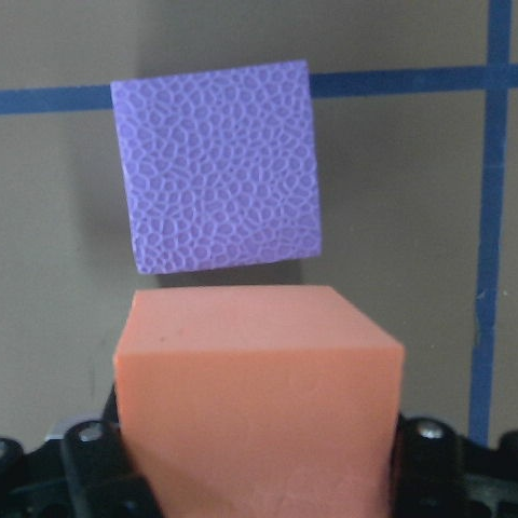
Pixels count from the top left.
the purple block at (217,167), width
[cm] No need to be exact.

6 centimetres

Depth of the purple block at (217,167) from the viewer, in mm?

153 millimetres

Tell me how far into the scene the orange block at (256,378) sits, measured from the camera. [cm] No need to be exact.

11 centimetres

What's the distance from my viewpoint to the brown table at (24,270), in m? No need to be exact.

0.22 metres

